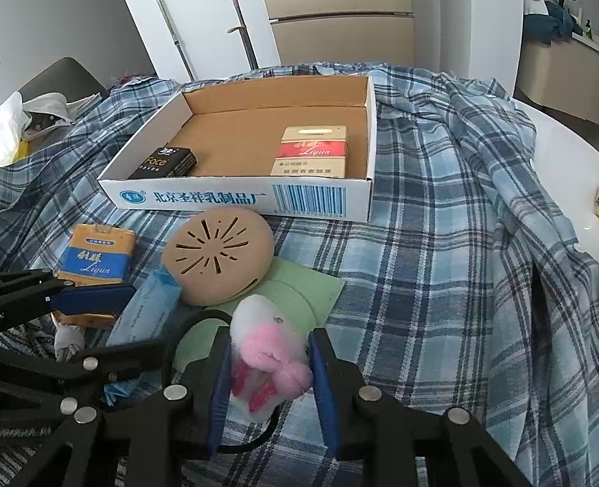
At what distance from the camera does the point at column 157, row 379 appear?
Depth: 15.2cm.

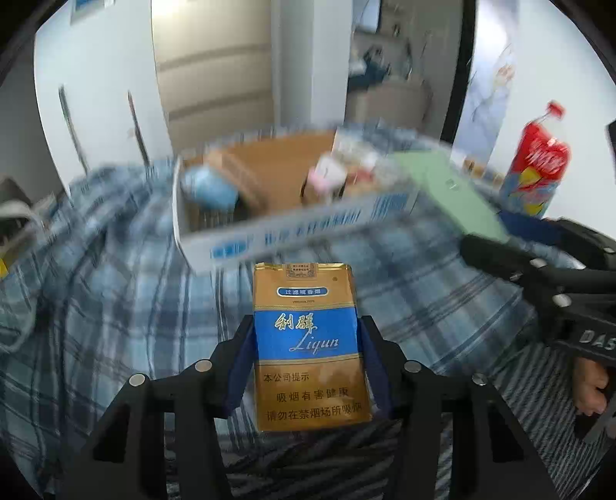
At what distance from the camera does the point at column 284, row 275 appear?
Depth: 12.6cm.

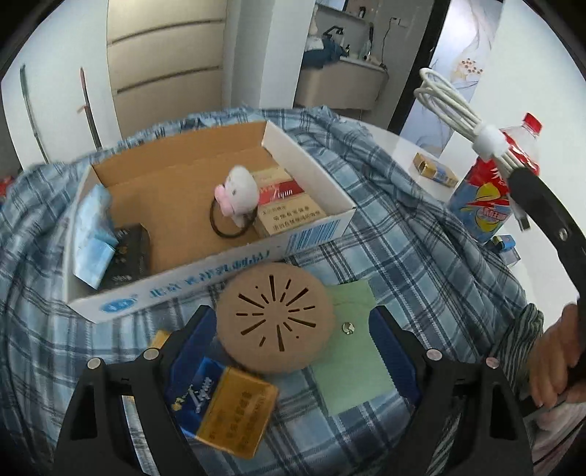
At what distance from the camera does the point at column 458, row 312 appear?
Depth: 18.4cm.

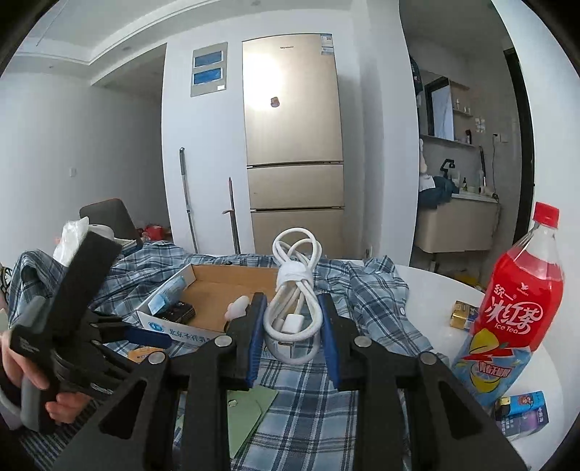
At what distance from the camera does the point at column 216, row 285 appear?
Depth: 42.6cm.

